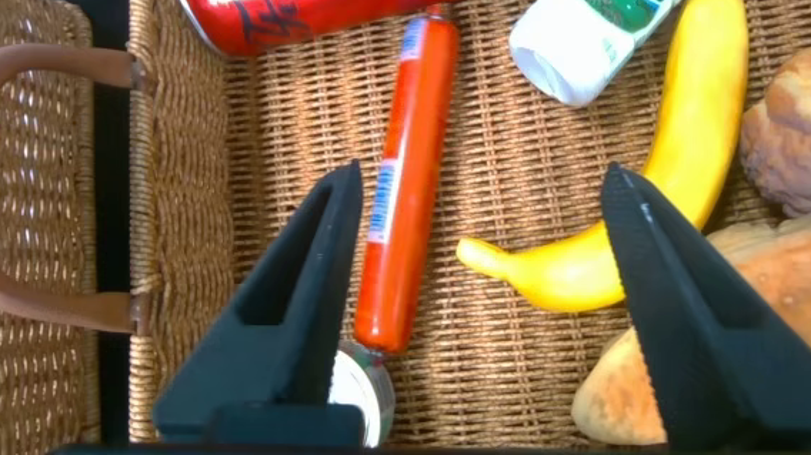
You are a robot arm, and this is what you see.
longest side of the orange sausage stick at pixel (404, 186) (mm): 172
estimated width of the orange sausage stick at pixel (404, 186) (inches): 1.1
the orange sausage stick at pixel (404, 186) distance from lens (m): 0.223
